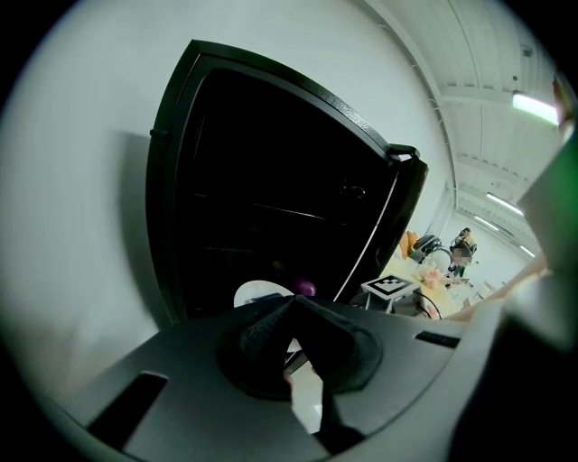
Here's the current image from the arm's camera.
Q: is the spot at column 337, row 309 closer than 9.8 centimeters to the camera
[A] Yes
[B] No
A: [A] Yes
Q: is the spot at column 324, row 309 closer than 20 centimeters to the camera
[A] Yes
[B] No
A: [A] Yes
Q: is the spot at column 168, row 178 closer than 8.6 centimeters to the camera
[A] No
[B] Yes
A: [A] No
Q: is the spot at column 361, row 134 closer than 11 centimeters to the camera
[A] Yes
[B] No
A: [B] No
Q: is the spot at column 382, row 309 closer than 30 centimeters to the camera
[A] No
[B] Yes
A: [B] Yes
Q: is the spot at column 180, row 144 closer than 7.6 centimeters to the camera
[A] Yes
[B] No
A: [B] No
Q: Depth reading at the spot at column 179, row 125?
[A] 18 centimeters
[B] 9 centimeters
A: [B] 9 centimeters
